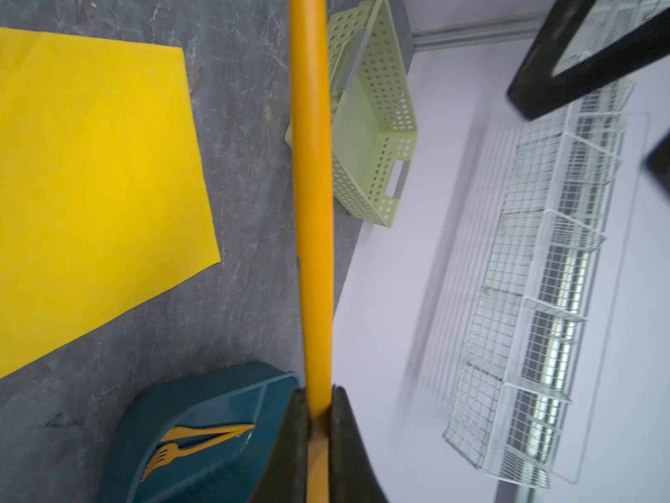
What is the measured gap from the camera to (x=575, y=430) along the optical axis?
45.5cm

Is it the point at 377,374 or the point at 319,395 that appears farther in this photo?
the point at 377,374

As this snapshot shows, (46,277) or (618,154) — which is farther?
(618,154)

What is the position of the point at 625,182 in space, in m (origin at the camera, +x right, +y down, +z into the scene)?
(0.474, -0.107, 0.494)

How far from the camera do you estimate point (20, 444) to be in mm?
203

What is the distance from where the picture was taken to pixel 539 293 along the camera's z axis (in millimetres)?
519

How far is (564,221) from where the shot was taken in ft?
1.687

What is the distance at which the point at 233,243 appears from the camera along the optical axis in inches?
13.36

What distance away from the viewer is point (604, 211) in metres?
0.496

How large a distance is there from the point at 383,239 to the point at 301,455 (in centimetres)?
61.5

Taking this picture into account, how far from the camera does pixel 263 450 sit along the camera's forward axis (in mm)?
431

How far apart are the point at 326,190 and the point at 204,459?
45.3cm

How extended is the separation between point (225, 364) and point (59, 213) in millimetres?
254

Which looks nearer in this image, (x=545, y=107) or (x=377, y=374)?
(x=545, y=107)

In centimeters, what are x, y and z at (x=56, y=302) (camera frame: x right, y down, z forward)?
(-21.2, 3.6, 20.0)

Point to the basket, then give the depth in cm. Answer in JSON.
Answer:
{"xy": [395, 143], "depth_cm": 60.6}

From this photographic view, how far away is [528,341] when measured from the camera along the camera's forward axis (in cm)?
50.5

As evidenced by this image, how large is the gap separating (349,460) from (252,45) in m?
0.359
